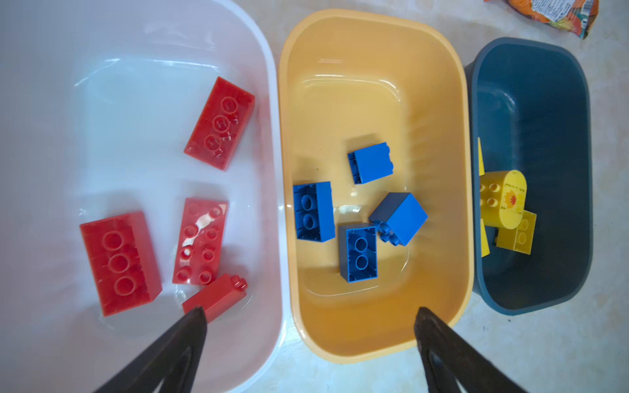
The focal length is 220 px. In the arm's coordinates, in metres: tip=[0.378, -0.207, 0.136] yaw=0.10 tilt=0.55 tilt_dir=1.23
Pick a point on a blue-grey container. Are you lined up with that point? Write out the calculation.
Blue-grey container: at (527, 85)
Going straight down, the gripper lands at: (286, 274)
Offset right in the image ≈ 0.289 m
Offset up in the image ≈ 0.172 m
Image right, in the arm's axes = (cos(yaw), sin(yaw)) = (cos(0.10), sin(0.10)) = (0.995, 0.100)
Image up, in the arm's axes = (-sin(yaw), cos(yaw)) = (-0.100, 0.995)
Move = offset right · image right + offset up · image up = 0.289 · (0.995, 0.100) + 0.172 · (-0.100, 0.995) = (0.270, 0.200) m
Target = tip + move = (0.378, -0.207) + (0.270, 0.200) = (0.648, -0.007) m
Length of the move = √(0.270² + 0.200²) = 0.336 m
Lined up (within 0.02 m)? 0.336 ≥ 0.02, so no
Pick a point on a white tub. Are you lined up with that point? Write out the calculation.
White tub: at (110, 70)
Going straight down, the gripper lands at: (286, 274)
Offset right in the image ≈ -0.132 m
Offset up in the image ≈ 0.144 m
Image right, in the arm's axes = (cos(yaw), sin(yaw)) = (cos(0.10), sin(0.10)) = (0.995, 0.100)
Image up, in the arm's axes = (-sin(yaw), cos(yaw)) = (-0.100, 0.995)
Move = offset right · image right + offset up · image up = -0.132 · (0.995, 0.100) + 0.144 · (-0.100, 0.995) = (-0.146, 0.130) m
Target = tip + move = (0.378, -0.207) + (-0.146, 0.130) = (0.232, -0.077) m
Length of the move = √((-0.146)² + 0.130²) = 0.195 m
Lined up (within 0.02 m)? 0.195 ≥ 0.02, so no
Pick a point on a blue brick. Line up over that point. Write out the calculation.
Blue brick: at (313, 195)
Going straight down, the gripper lands at: (286, 274)
Offset right in the image ≈ 0.029 m
Offset up in the image ≈ 0.050 m
Image right, in the arm's axes = (cos(yaw), sin(yaw)) = (cos(0.10), sin(0.10)) = (0.995, 0.100)
Image up, in the arm's axes = (-sin(yaw), cos(yaw)) = (-0.100, 0.995)
Move = offset right · image right + offset up · image up = 0.029 · (0.995, 0.100) + 0.050 · (-0.100, 0.995) = (0.024, 0.053) m
Target = tip + move = (0.378, -0.207) + (0.024, 0.053) = (0.402, -0.154) m
Length of the move = √(0.024² + 0.053²) = 0.058 m
Lined up before the move (within 0.02 m)? 0.058 ≥ 0.02, so no
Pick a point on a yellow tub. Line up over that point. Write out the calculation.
Yellow tub: at (372, 77)
Going straight down, the gripper lands at: (286, 274)
Offset right in the image ≈ 0.099 m
Offset up in the image ≈ 0.167 m
Image right, in the arm's axes = (cos(yaw), sin(yaw)) = (cos(0.10), sin(0.10)) = (0.995, 0.100)
Image up, in the arm's axes = (-sin(yaw), cos(yaw)) = (-0.100, 0.995)
Move = offset right · image right + offset up · image up = 0.099 · (0.995, 0.100) + 0.167 · (-0.100, 0.995) = (0.082, 0.176) m
Target = tip + move = (0.378, -0.207) + (0.082, 0.176) = (0.460, -0.031) m
Length of the move = √(0.082² + 0.176²) = 0.194 m
Lined up before the move (within 0.02 m)? 0.194 ≥ 0.02, so no
